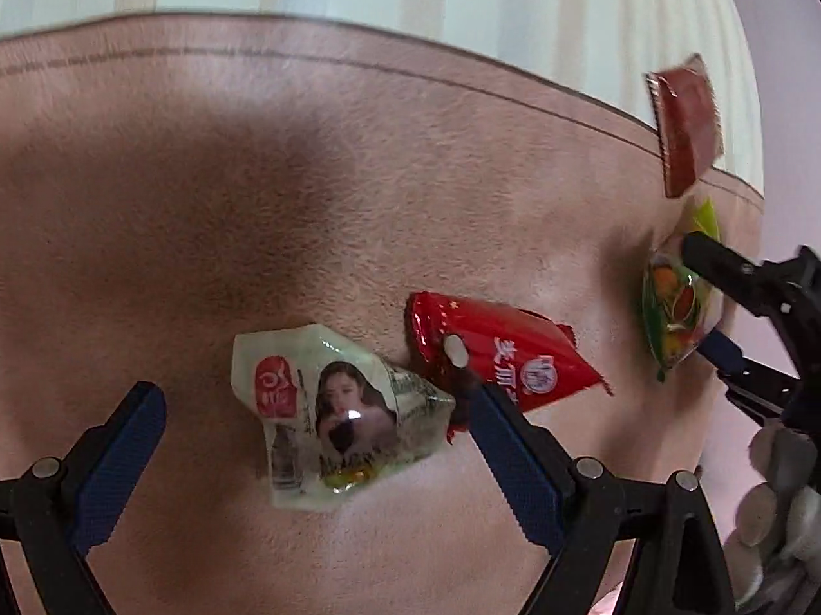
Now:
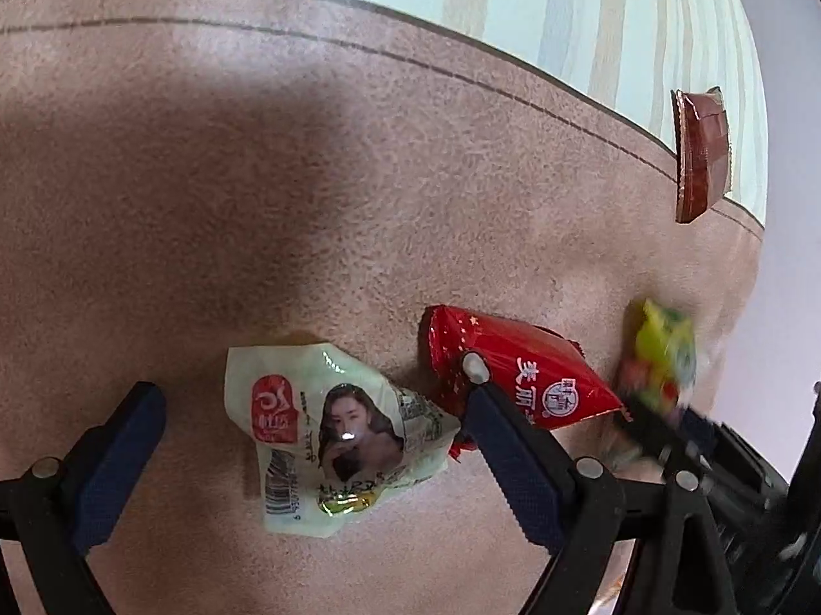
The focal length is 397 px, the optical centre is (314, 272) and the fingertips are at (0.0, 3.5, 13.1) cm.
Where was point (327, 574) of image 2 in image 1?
[337, 552]
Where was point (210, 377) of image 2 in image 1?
[221, 361]
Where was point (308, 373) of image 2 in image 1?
[304, 353]
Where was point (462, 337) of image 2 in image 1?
[442, 321]
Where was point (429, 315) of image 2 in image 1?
[412, 301]
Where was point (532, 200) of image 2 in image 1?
[508, 184]
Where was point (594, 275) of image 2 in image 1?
[581, 252]
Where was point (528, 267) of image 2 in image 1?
[511, 247]
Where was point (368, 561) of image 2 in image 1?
[377, 539]
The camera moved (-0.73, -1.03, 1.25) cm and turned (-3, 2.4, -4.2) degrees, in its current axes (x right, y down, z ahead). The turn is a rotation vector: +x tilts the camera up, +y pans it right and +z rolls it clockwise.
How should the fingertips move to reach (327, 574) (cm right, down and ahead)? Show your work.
In image 1: (337, 552)
Lens distortion: too large to triangulate
Depth ≈ 14.6 cm
Right of the camera ≈ 0.6 cm
Down from the camera ≈ 14.1 cm
From the fingertips = (right, down, depth) − fingertips = (0.6, 14.1, 14.6) − (0.0, 3.5, 13.1) = (0.6, 10.6, 1.5) cm
Between the fingers? no
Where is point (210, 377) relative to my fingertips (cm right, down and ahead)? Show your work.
In image 1: (221, 361)
Lens distortion: small
With the camera's turn undone = (221, 361) rotated by (3, -2.4, 4.2) degrees = (199, 333)
Disparity in y = 333 − 377 = -44 px
Pixels from centre = 333 − 272 = 61 px
Depth = (focal length × move down − pixels from centre × move ahead) ÷ disparity = (397 × (-1.03) − 61 × 1.25) ÷ (-44) = (-408.91 − 76.25) ÷ (-44) = -485.16 ÷ (-44) = 11.0 cm
Right of the camera ≈ -3.0 cm
Down from the camera ≈ 3.1 cm
From the fingertips = (right, down, depth) − fingertips = (-3.0, 3.1, 11.0) − (0.0, 3.5, 13.1) = (-3.0, -0.4, -2.1) cm
Between the fingers? maybe
